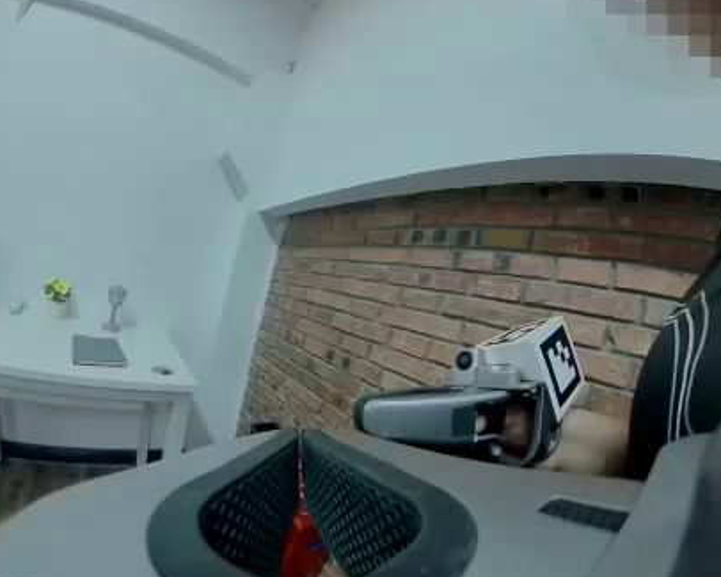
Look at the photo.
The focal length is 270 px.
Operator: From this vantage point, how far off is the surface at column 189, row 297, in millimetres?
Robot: 1076 mm
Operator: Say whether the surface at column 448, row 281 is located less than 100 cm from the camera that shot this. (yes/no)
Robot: Yes
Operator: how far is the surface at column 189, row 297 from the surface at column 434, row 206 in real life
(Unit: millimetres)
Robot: 1082 mm
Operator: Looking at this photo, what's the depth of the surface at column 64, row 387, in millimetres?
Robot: 371 mm
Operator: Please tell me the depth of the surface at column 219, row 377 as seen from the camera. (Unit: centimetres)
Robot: 108.5 cm
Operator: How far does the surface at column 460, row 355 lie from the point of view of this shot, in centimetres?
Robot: 25.2 cm
